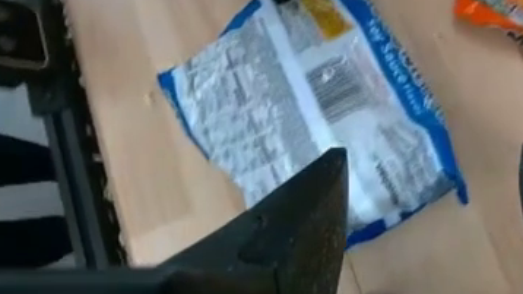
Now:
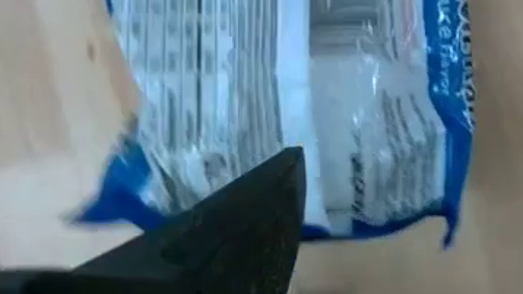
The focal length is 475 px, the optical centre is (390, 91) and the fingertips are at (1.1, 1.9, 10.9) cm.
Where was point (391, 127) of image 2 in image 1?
[392, 143]
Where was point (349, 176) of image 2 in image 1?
[380, 180]
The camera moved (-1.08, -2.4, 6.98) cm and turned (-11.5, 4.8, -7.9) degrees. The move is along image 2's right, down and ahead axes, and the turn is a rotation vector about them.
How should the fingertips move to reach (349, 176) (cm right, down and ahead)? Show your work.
Match in image 1: (380, 180)
Lens distortion: small
Without the rotation = (380, 180) rotated by (11.5, -4.8, 7.9) degrees = (335, 79)
Disparity in y = 79 - 176 = -97 px
Pixels from centre = 79 - 91 = -12 px
Depth = (focal length * move down - pixels from centre * move ahead) / disparity = (475 * (-2.4) - (-12) * 6.98) / (-97) = (-1140 - (-83.76)) / (-97) = -1056.24 / (-97) = 10.9 cm
Right of the camera = (x - centre x) * depth / focal length = (349 - 390) * 10.9 / 475 = -0.9 cm
Down from the camera = (y - centre y) * depth / focal length = (176 - 91) * 10.9 / 475 = 2.0 cm
Offset = (right, down, depth) - fingertips = (-0.9, 2.0, 10.9) - (1.1, 1.9, 10.9) = (-2.0, 0.1, 0.0) cm
Between the fingers? yes
